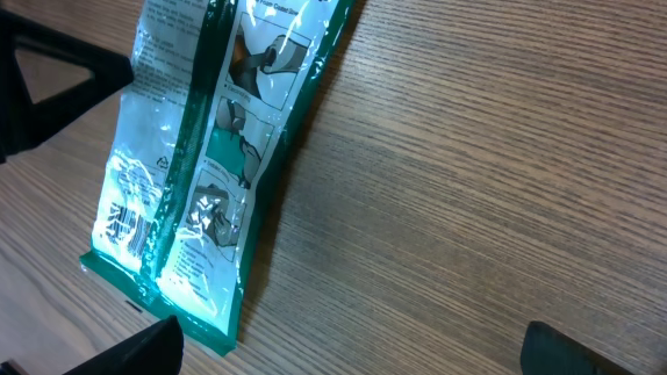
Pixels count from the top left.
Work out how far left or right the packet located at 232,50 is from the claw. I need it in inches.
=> 2.8 in left
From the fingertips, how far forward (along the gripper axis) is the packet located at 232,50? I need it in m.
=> 0.162 m
